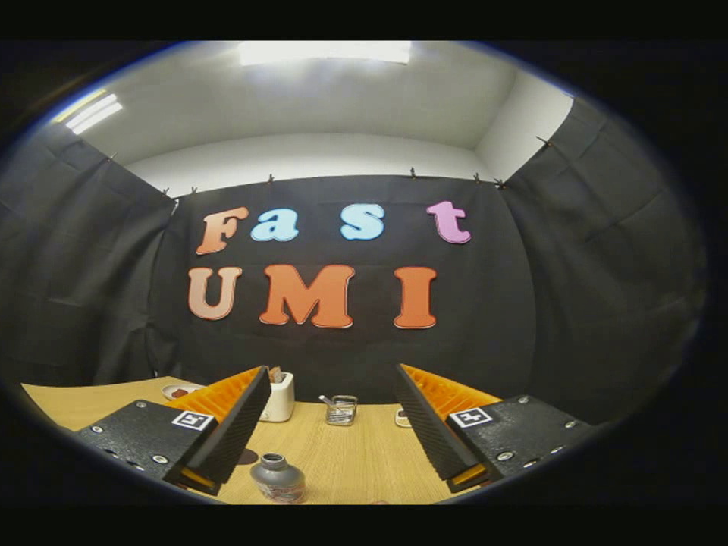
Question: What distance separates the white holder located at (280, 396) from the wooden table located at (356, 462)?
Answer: approx. 32.9 cm

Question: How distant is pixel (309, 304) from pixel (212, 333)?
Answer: approx. 46.8 cm

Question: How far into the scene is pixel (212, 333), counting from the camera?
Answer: approx. 89.4 cm

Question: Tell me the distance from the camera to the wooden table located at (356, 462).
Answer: approx. 40.5 cm

